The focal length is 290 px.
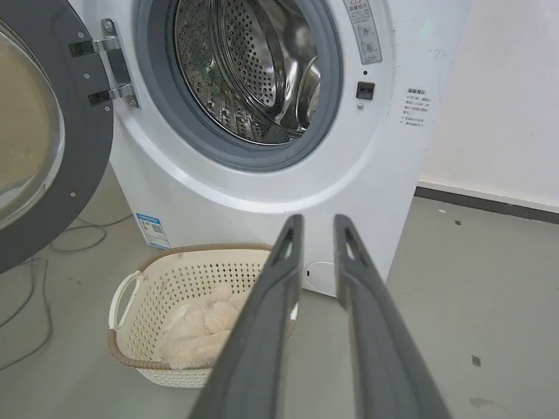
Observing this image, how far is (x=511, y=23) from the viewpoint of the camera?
612mm

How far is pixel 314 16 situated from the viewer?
1.155 ft

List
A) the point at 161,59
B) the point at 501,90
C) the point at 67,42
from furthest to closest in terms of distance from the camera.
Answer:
the point at 501,90, the point at 161,59, the point at 67,42

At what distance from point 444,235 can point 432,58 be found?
2.240ft

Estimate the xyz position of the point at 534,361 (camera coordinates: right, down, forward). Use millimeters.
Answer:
(541, 326, 535)

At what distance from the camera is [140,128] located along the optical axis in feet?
1.911

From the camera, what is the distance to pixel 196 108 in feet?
1.927

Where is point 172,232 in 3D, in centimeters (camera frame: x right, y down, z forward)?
(-25.8, 5.6, 73.2)

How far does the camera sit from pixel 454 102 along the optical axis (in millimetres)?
761

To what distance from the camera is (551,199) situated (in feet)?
2.629

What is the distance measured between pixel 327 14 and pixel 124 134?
1.449 feet

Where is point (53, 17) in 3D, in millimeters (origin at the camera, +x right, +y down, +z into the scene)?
(-309, -263, 408)

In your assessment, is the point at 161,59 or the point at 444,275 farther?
the point at 444,275

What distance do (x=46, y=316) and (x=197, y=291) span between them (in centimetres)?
35.4

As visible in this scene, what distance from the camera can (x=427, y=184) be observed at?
930mm

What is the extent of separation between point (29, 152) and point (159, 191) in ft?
0.850

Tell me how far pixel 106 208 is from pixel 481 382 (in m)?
1.155

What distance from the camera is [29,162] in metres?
0.416

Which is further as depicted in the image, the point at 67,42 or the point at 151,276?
the point at 151,276

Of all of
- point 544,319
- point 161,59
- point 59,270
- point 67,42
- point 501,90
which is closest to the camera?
point 67,42

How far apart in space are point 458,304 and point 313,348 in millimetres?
375

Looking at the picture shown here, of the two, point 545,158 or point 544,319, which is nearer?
point 544,319

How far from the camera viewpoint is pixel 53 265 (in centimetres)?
82.7
